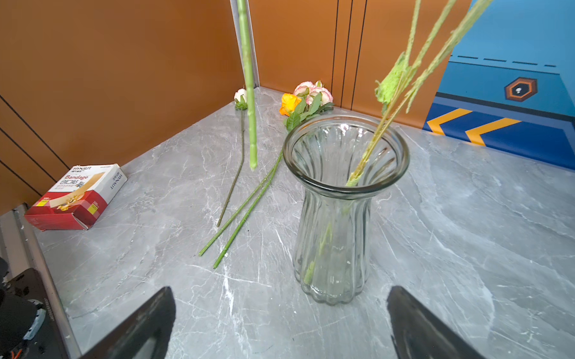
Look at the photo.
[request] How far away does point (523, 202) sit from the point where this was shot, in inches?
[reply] 15.4 in
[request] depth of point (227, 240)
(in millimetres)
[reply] 373 mm
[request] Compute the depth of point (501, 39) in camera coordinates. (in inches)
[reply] 16.4 in
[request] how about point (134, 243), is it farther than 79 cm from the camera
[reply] no
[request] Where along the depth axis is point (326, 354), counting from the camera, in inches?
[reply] 10.3 in
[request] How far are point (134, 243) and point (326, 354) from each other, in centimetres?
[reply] 35.1 cm
